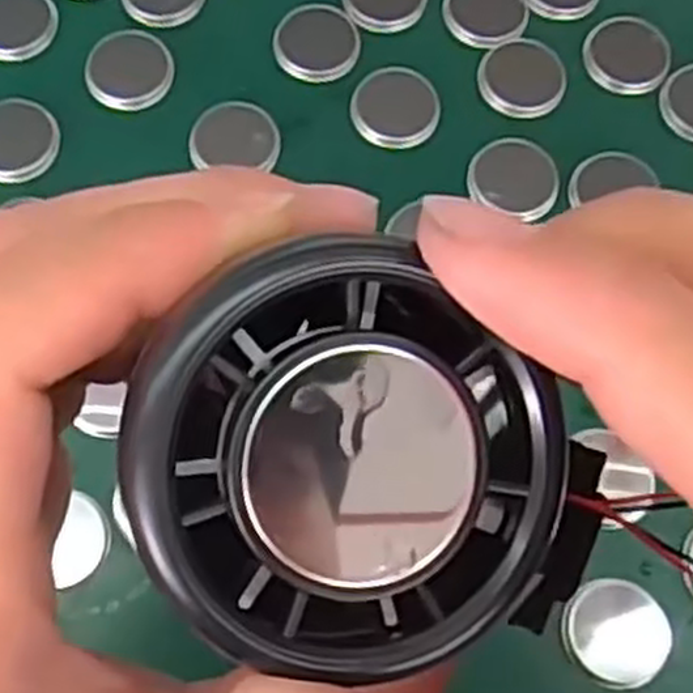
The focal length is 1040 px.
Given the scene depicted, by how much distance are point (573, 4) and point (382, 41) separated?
7.4cm

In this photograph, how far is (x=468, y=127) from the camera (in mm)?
364

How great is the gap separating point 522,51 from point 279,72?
8.9 centimetres

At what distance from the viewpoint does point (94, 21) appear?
37.6cm

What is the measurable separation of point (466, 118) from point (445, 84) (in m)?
0.016

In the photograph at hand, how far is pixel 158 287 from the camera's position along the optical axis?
12.7cm

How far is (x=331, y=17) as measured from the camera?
37.9cm

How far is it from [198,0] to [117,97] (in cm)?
5.0

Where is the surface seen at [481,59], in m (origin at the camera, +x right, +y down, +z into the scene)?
(0.049, -0.104, 0.376)

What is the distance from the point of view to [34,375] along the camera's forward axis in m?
0.122

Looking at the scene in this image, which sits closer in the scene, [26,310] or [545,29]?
[26,310]

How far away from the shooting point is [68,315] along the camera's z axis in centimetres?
12.1

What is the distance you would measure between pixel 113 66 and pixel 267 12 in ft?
0.198

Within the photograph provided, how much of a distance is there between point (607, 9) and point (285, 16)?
120mm

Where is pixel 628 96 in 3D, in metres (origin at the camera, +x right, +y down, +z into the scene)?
(0.101, -0.090, 0.377)

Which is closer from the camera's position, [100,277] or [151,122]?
[100,277]

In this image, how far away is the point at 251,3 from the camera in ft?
1.245

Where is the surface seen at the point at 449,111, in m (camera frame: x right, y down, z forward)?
(0.036, -0.083, 0.366)

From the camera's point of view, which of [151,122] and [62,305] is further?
[151,122]

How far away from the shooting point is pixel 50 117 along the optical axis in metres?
0.361

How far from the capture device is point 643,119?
374mm
